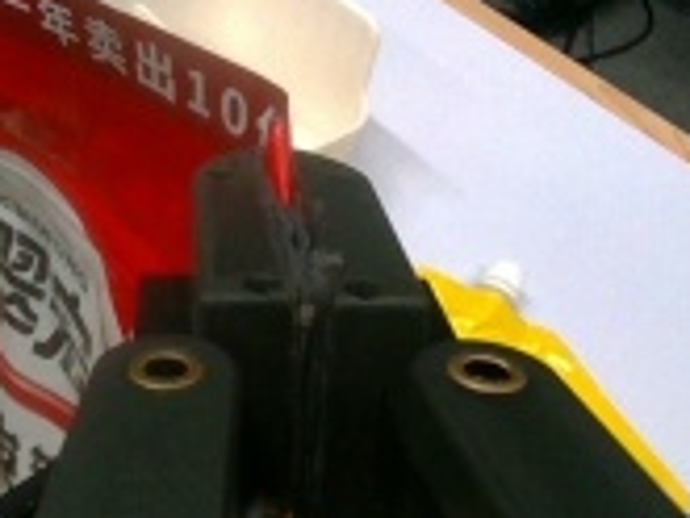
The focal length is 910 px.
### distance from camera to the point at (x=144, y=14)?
48.1 cm

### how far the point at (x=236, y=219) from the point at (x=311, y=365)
1.9 cm

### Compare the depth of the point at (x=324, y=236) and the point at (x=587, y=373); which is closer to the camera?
the point at (x=324, y=236)

